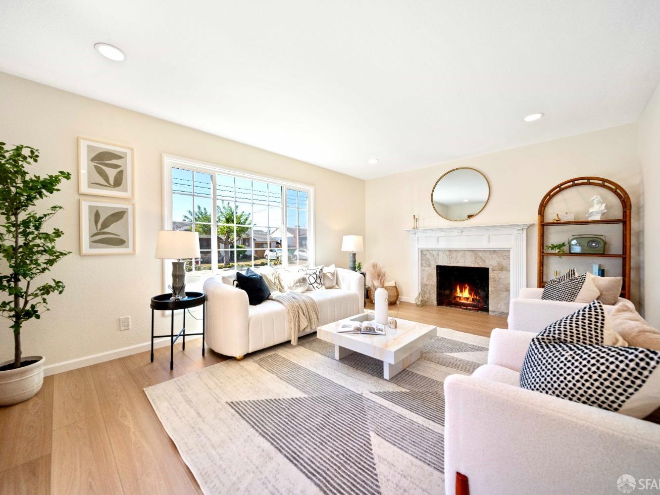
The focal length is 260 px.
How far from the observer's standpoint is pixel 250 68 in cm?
202

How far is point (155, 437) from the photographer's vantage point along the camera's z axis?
58.8 inches

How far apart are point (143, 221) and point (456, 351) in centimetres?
346

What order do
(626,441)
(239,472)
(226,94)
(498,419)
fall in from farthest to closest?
(226,94)
(239,472)
(498,419)
(626,441)

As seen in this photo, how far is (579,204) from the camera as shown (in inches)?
135

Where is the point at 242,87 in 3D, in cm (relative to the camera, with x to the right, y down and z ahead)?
(-76, -137, 224)

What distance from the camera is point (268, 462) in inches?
52.4

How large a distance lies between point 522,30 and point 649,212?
2.37 metres

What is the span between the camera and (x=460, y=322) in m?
3.67

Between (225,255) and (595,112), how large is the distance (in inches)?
175

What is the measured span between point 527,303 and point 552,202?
2.19 metres

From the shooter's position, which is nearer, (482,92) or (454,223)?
(482,92)

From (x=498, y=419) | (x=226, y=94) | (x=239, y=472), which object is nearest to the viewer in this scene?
(x=498, y=419)

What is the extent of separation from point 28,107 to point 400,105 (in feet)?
10.6

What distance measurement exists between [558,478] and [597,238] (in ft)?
12.0

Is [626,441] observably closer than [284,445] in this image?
Yes

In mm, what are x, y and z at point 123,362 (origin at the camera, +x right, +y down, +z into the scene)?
(-1933, 1075, 2407)

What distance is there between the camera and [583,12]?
161cm

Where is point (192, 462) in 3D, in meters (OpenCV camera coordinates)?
(-0.70, 1.09, 1.32)

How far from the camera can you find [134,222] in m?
2.61

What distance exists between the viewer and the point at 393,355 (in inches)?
76.4

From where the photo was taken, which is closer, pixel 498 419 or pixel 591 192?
pixel 498 419

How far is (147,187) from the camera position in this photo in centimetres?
271
